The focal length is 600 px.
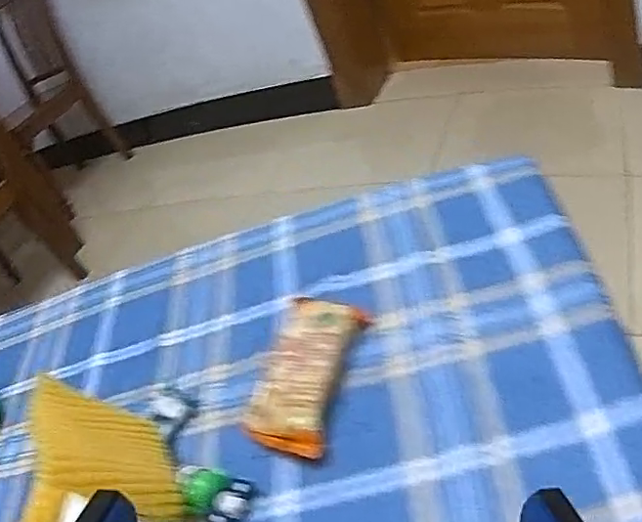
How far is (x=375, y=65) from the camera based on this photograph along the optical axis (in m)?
2.05

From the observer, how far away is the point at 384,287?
0.38 meters

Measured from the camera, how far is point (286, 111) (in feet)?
6.98

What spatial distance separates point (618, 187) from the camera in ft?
4.11

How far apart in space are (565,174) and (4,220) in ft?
7.68

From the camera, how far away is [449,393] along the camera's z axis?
29.5cm

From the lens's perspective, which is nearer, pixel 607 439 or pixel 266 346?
pixel 607 439

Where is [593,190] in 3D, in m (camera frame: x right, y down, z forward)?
(0.620, -0.176, 1.272)

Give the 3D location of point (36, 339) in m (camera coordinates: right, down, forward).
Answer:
(-0.250, 0.063, 0.483)

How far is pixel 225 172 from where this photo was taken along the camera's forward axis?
197.0cm

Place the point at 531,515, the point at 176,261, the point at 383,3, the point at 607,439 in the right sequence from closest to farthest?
the point at 531,515, the point at 607,439, the point at 176,261, the point at 383,3

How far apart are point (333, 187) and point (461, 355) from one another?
1.36 meters

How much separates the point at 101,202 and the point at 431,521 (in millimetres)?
2155

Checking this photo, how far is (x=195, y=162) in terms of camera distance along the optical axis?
2.13 meters

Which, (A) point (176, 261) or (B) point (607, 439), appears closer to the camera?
(B) point (607, 439)

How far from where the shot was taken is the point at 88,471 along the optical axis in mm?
243

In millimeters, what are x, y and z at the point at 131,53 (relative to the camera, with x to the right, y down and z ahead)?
(-725, -819, 2152)

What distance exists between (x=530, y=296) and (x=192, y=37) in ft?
6.53

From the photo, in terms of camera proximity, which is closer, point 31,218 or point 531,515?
point 531,515

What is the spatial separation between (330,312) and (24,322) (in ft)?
1.10

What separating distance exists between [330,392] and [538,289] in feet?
0.43

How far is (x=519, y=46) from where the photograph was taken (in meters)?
1.88

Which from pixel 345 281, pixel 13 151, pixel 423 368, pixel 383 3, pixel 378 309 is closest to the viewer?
pixel 423 368
